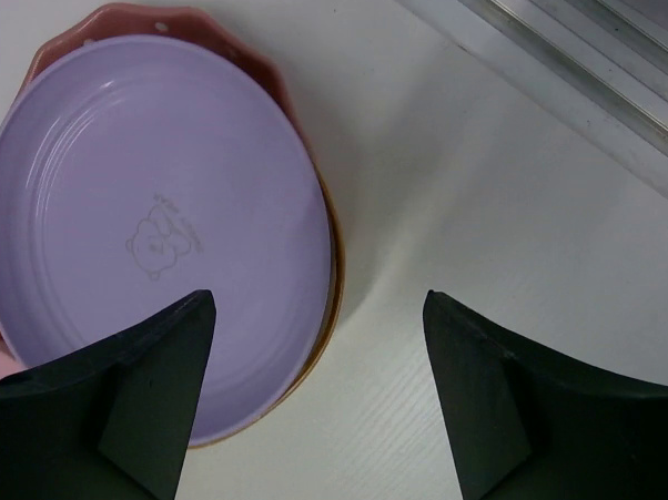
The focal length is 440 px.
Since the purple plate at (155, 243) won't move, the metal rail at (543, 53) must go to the left in the image to meet it.
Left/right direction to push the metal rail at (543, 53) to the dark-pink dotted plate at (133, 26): left.
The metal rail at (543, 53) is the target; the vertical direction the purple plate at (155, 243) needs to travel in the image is up.
